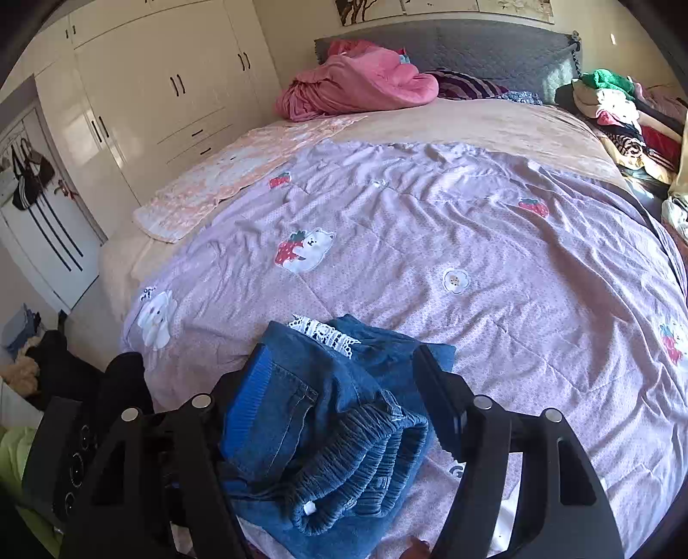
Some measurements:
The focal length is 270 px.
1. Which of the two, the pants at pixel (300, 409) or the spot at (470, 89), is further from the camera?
The spot at (470, 89), I'd say.
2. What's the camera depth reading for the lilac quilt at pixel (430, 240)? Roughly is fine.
Roughly 333 mm.
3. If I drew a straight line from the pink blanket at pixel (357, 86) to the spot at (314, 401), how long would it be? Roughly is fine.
Somewhere around 1302 mm.
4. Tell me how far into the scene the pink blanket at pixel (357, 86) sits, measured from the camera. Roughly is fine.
993 mm, roughly.
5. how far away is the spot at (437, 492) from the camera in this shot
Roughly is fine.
Maybe 143 mm.
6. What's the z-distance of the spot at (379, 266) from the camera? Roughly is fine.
I'd say 325 mm.
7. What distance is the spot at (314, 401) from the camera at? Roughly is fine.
Depth: 180 mm.
